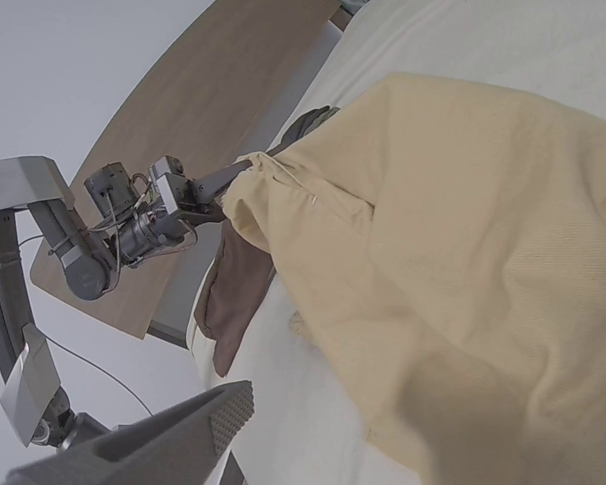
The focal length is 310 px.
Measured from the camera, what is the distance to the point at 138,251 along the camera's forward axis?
39.6cm

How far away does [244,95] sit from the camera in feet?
3.466

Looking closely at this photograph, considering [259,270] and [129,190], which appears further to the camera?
[259,270]

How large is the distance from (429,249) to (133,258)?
0.382 m

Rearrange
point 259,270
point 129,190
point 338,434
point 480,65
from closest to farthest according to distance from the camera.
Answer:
point 338,434 → point 480,65 → point 129,190 → point 259,270

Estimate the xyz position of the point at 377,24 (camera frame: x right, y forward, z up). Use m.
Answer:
(0.181, 0.772, 0.629)

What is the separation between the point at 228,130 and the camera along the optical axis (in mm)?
1030

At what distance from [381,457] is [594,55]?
0.337m

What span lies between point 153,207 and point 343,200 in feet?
0.805

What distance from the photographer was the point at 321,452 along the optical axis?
0.787ft

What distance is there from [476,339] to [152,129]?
3.511 ft

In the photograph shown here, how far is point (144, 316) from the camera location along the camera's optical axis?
0.923 meters

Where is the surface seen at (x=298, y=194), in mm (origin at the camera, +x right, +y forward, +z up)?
(-4, 271, 40)

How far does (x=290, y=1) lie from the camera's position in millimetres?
1112

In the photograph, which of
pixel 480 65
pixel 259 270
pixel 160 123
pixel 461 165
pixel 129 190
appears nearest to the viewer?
pixel 461 165

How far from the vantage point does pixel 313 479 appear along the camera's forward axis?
234 millimetres

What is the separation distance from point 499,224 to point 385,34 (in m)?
0.722

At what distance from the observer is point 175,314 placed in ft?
3.203

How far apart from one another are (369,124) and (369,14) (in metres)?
1.045

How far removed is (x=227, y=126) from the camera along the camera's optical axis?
1.030m

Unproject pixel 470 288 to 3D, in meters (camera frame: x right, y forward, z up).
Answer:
(0.072, 0.124, -0.021)

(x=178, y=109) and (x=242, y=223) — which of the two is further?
(x=178, y=109)

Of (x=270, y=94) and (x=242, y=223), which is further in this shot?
(x=270, y=94)
